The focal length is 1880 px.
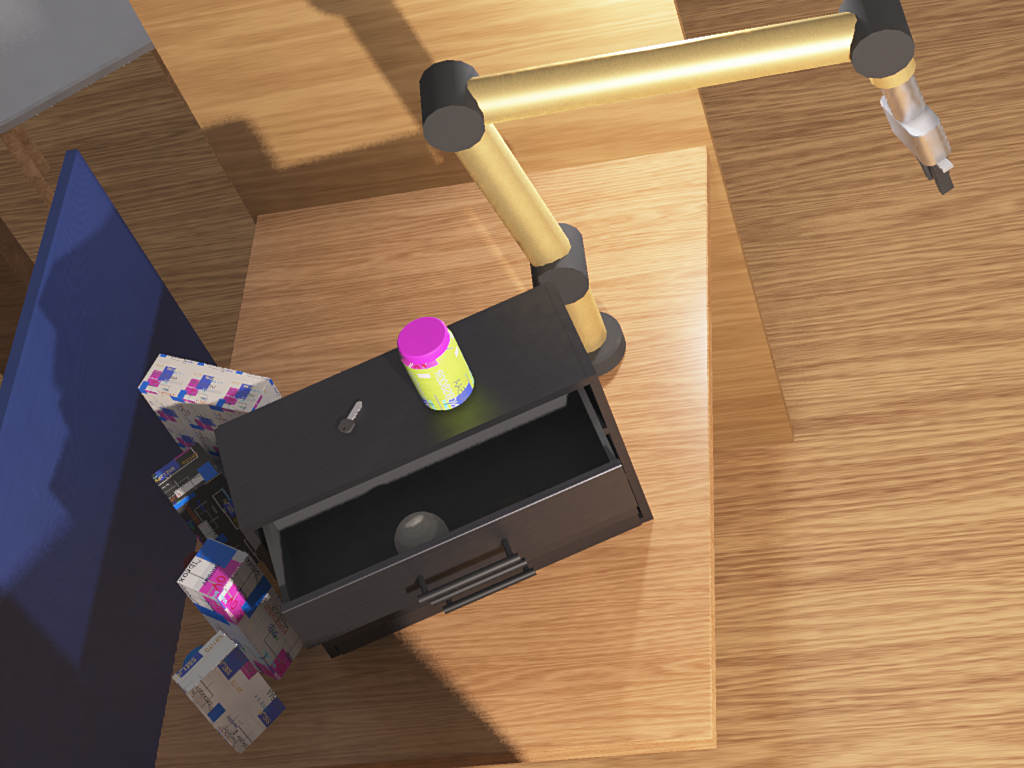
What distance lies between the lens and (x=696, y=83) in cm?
228.5

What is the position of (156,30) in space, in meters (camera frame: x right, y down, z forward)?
(-0.523, -0.520, 2.760)

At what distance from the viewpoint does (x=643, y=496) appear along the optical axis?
2454mm

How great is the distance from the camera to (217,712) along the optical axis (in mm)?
2378

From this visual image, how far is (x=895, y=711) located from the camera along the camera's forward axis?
10.184ft

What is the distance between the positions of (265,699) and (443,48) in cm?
98.2

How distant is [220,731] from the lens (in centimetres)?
241.0

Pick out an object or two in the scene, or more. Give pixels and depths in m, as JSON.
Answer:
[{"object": "box", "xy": [203, 498], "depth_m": 2.499}]

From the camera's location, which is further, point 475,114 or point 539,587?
point 539,587

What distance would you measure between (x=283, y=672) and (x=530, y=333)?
0.584 m

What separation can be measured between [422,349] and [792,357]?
1539 mm

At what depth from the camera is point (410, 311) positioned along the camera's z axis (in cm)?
284.6

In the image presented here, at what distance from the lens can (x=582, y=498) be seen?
2201 mm

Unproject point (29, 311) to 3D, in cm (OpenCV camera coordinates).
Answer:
(-71.9, -10.8, 279.6)

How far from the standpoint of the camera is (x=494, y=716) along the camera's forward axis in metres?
2.380

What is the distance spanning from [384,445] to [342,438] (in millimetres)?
59

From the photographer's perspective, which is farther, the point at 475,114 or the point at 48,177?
the point at 48,177

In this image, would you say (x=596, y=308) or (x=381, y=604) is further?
(x=596, y=308)
